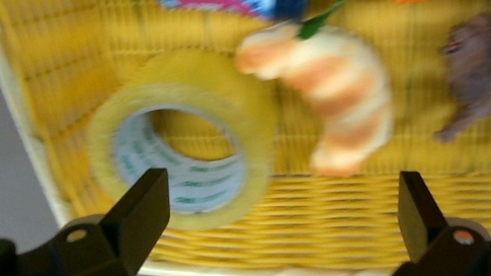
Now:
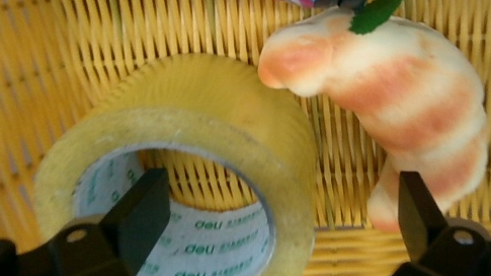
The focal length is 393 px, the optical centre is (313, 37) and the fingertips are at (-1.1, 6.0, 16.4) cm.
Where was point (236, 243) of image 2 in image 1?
[218, 180]
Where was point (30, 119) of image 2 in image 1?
[80, 88]
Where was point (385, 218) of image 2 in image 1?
[321, 165]
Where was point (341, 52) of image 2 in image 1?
[290, 51]
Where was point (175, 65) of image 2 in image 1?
[179, 55]
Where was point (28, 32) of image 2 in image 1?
[78, 29]
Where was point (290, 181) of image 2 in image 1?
[253, 133]
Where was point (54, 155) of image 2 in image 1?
[101, 112]
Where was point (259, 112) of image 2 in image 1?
[236, 88]
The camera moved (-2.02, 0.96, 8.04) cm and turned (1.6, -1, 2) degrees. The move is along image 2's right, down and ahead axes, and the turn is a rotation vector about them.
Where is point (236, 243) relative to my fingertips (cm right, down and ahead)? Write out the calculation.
Match in image 1: (218, 180)
Lens distortion: small
Without the rotation = (218, 180) rotated by (-1.6, 1, -2) degrees = (230, 195)
Parallax in y = 195 - 243 = -48 px
Pixels from centre = 195 - 37 = 158 px
Depth = (focal length × move down - pixels from centre × move ahead) / parallax = (393 × 0.96 - 158 × 8.04) / (-48) = (377.28 - 1270.32) / (-48) = -893.04 / (-48) = 18.6 cm
Right of the camera = (x - centre x) × depth / focal length = (236 - 313) × 18.6 / 393 = -3.6 cm
Down from the camera = (y - centre y) × depth / focal length = (243 - 37) × 18.6 / 393 = 9.7 cm
Offset = (right, down, depth) - fingertips = (-3.6, 9.7, 18.6) - (-1.1, 6.0, 16.4) = (-2.5, 3.7, 2.2) cm
Between the fingers? no
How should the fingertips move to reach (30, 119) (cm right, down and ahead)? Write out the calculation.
Match in image 1: (80, 88)
Lens distortion: small
Without the rotation = (80, 88) rotated by (-1.6, 1, -2) degrees = (90, 107)
Parallax in x = 90 - 30 = 60 px
Pixels from centre = 90 - 313 = -223 px
Depth = (focal length × move right - pixels from centre × move ahead) / parallax = (393 × (-2.02) - (-223) × 8.04) / 60 = (-793.86 - (-1792.92)) / 60 = 999.06 / 60 = 16.7 cm
Right of the camera ≈ -12.2 cm
Down from the camera ≈ 3.5 cm
Offset = (right, down, depth) - fingertips = (-12.2, 3.5, 16.7) - (-1.1, 6.0, 16.4) = (-11.1, -2.5, 0.3) cm
Between the fingers? no
